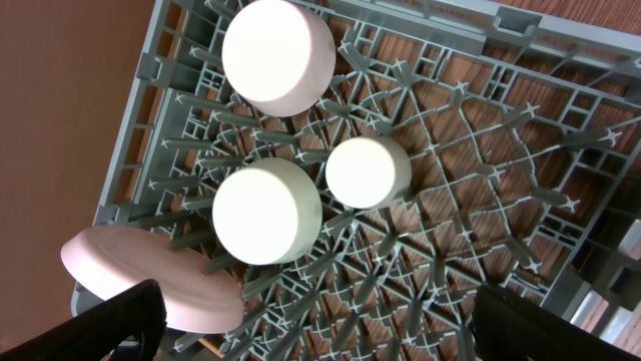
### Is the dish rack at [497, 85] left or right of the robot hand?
Right.

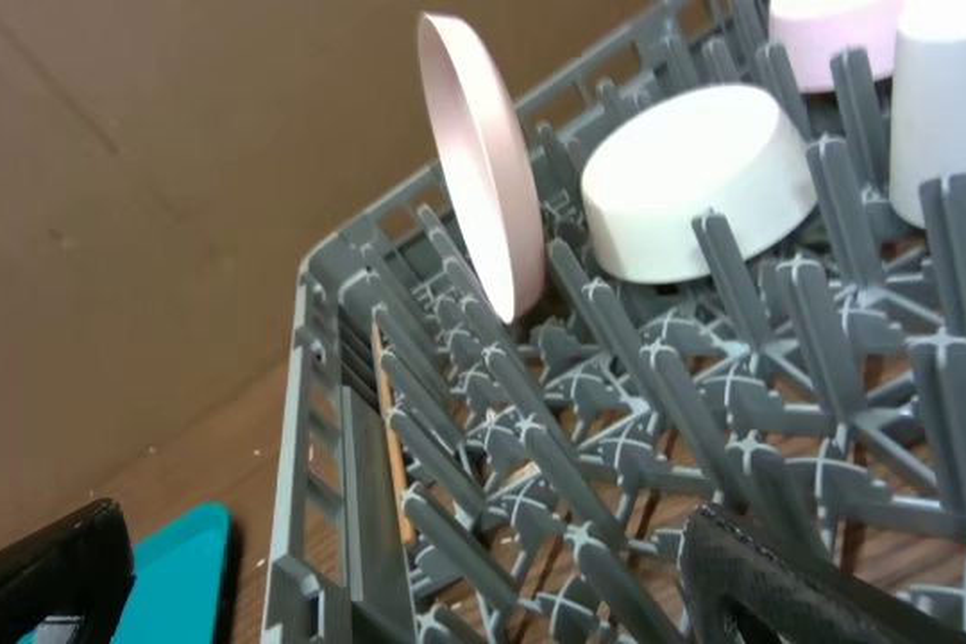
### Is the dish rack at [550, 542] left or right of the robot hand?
Right.

